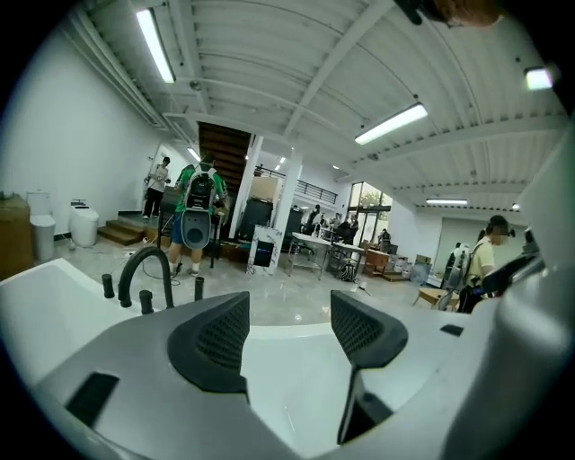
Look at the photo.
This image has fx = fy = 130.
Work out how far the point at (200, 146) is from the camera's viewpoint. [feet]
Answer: 9.0 ft.
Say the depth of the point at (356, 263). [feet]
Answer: 10.5 ft.
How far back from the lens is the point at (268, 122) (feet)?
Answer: 7.6 ft.
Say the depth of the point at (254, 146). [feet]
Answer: 8.8 ft.
